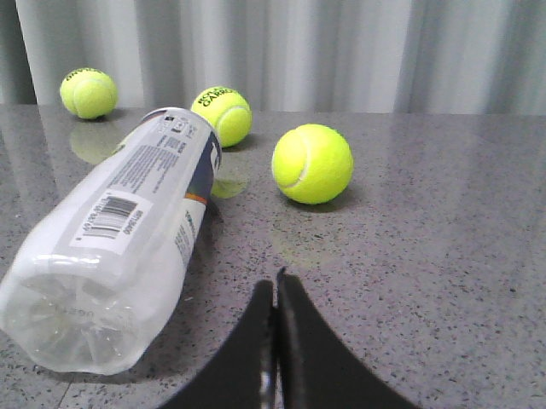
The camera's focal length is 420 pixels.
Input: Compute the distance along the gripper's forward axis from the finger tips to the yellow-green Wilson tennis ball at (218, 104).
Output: 32.4 centimeters forward.
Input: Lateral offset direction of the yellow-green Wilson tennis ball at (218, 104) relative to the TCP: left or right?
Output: For the yellow-green Wilson tennis ball at (218, 104), it's left.
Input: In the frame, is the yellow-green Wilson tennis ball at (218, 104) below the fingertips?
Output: No.
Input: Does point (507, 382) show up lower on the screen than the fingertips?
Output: Yes.
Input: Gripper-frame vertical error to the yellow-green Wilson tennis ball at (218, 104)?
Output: Just 1.0 centimeters up.
